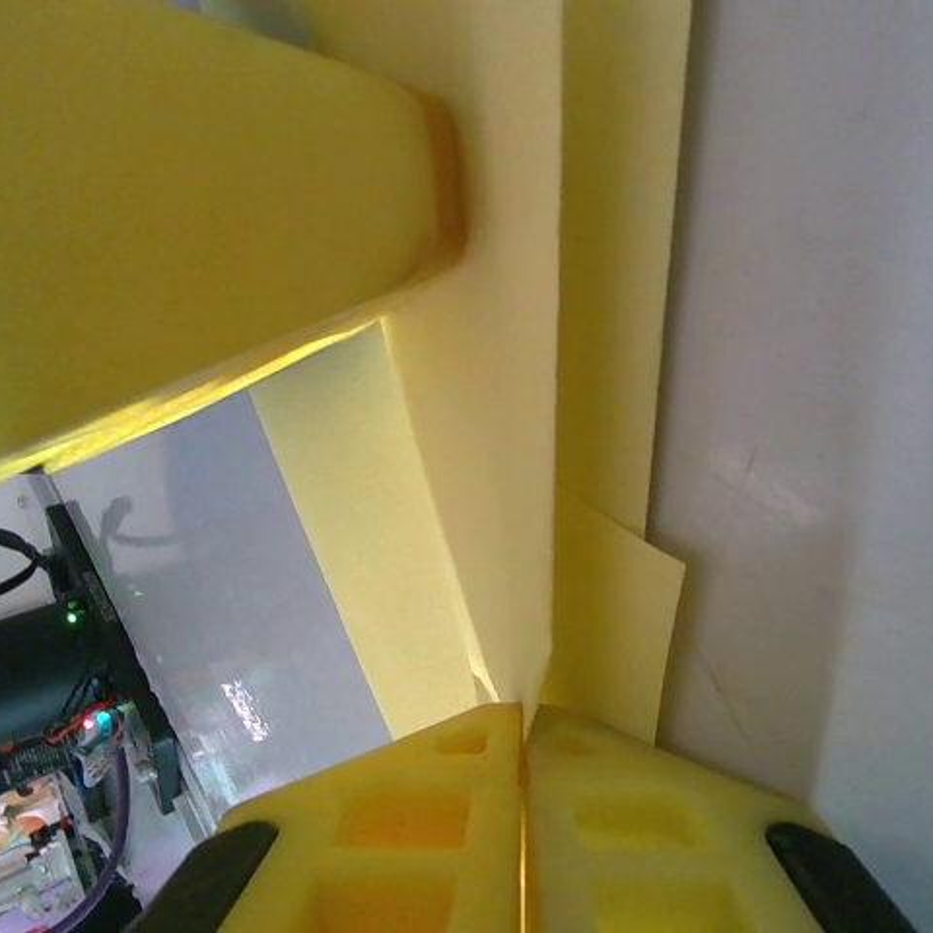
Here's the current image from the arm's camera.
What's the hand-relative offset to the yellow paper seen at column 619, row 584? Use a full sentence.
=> The move that takes the tool tip to the yellow paper seen at column 619, row 584, in its own frame, is 0.9 cm right, 2.6 cm up and 0.4 cm back.
